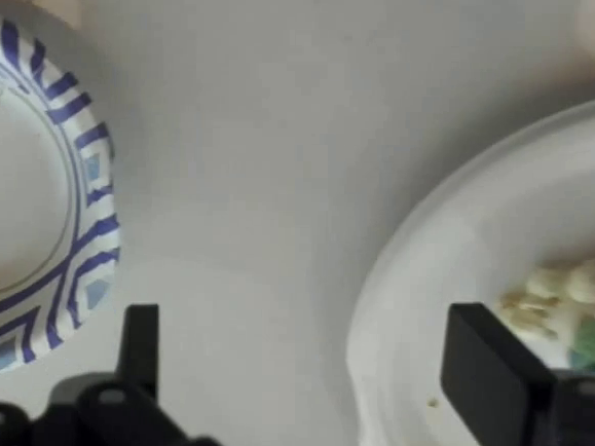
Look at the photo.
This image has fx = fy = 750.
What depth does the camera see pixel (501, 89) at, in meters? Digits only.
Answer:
0.309
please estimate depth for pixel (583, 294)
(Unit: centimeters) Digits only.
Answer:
33.4
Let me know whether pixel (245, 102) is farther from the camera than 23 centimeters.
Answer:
yep
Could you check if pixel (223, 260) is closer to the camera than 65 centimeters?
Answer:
yep
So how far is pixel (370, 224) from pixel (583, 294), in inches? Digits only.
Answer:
3.6
